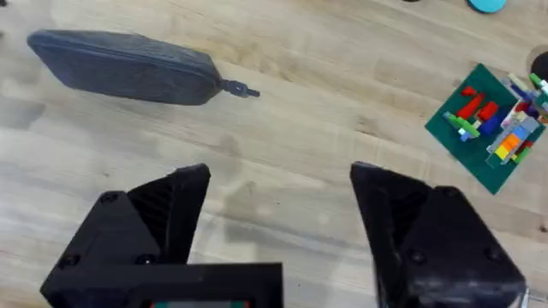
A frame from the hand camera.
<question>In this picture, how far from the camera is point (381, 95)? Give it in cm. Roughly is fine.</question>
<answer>51</answer>
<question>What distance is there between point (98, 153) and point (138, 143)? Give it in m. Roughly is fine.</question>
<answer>0.06</answer>
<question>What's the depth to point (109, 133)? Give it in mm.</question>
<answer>445</answer>
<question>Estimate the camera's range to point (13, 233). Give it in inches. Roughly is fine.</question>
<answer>16</answer>
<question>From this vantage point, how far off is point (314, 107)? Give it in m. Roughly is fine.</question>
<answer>0.49</answer>
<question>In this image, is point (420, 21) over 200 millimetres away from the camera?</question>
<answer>yes</answer>
